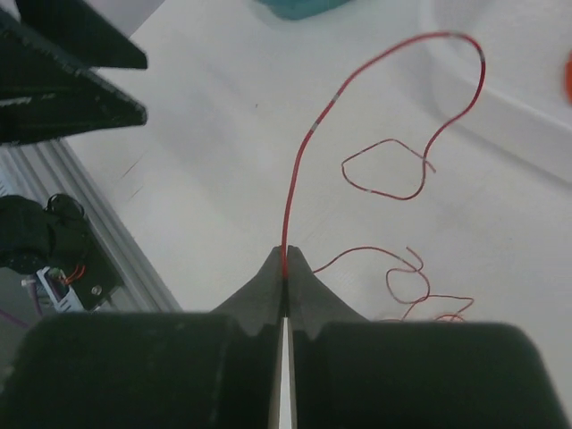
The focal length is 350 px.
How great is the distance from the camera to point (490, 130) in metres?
0.371

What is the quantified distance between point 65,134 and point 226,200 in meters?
0.302

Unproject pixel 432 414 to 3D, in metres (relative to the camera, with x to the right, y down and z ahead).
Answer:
(0.012, 0.016, 0.028)

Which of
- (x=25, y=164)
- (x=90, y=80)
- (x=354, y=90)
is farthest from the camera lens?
(x=25, y=164)

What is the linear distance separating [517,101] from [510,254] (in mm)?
194

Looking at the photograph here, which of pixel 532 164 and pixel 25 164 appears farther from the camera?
pixel 25 164

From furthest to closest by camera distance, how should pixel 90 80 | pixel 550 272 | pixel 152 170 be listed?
pixel 152 170, pixel 550 272, pixel 90 80

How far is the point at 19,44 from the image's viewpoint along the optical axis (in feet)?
0.545

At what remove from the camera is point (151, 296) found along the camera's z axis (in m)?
0.493

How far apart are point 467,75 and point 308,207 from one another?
23.8 centimetres

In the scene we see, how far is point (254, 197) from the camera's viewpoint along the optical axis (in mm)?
485

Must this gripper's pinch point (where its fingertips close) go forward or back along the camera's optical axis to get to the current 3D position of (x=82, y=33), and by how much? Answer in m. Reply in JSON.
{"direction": "forward", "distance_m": 0.093}

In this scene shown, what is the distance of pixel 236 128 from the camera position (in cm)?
51.6

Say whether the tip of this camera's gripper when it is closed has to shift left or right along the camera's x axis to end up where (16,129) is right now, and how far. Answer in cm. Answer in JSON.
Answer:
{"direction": "left", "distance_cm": 14.3}

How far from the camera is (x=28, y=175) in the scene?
23.98 inches

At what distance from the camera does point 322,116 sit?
48.7 cm

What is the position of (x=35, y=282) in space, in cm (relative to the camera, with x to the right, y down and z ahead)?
(-41.4, 11.5, 55.8)

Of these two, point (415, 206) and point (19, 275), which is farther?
point (19, 275)

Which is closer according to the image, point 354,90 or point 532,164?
point 532,164

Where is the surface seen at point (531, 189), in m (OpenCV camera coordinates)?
(0.283, -0.026, 0.403)

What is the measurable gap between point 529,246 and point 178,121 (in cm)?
50.7

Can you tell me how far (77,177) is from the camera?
581mm

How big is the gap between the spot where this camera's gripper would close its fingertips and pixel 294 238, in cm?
31.0

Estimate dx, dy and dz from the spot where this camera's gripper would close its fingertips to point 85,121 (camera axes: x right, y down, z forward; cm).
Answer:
(-11.5, -6.9, 4.8)

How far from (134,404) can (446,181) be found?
1.494ft

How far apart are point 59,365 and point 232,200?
1.531 ft

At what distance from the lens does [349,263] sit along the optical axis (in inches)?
17.16
